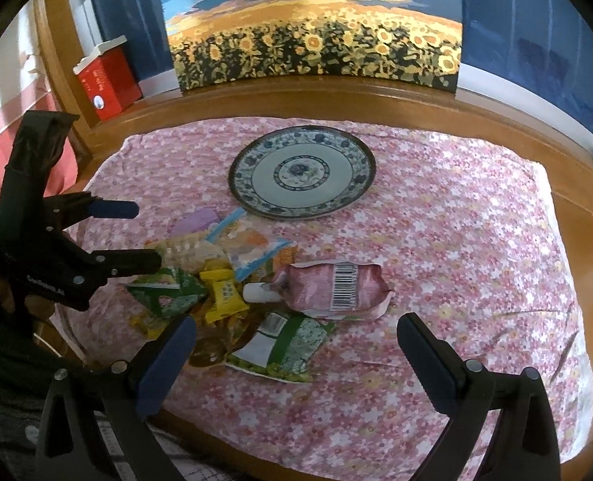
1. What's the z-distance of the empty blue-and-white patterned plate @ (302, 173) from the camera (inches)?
11.3
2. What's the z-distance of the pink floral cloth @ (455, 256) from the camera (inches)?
7.5
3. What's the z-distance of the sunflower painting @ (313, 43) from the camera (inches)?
10.7
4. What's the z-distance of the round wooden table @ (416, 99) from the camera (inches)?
10.3
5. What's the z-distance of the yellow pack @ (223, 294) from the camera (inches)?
6.4
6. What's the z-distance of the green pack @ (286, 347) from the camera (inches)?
5.4
